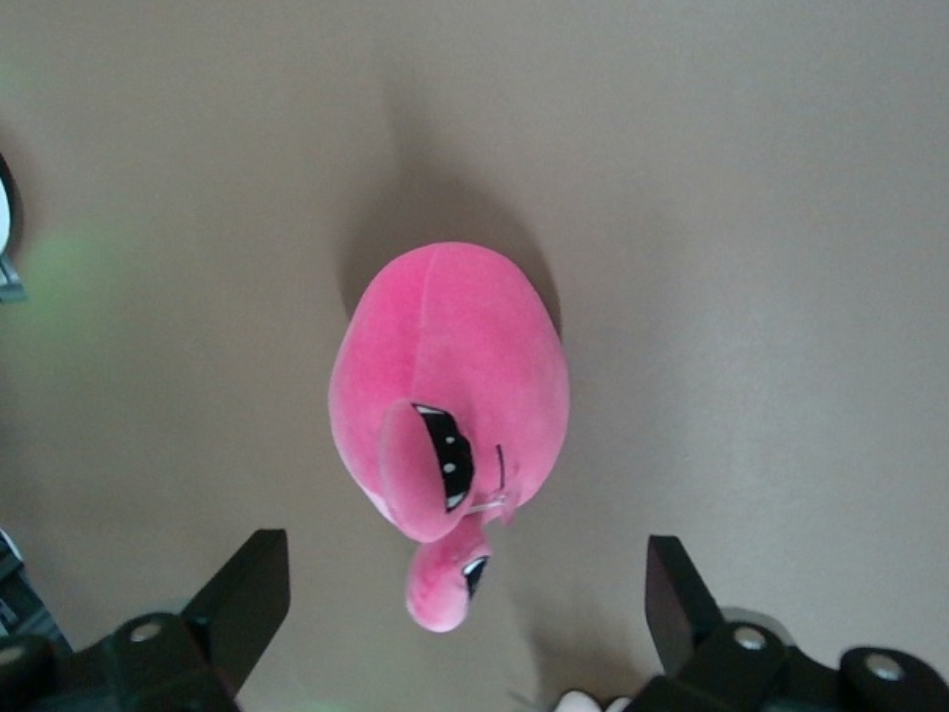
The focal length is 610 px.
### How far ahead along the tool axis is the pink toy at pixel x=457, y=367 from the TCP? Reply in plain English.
Along the tool axis, the pink toy at pixel x=457, y=367 sits beyond the tool tip by 14.1 cm.

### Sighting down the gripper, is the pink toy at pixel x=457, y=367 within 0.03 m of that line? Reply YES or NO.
NO

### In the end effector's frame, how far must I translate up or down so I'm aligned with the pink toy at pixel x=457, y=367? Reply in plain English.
The TCP, moving up or down in the tool frame to center on the pink toy at pixel x=457, y=367, needs to go 3.7 cm up.

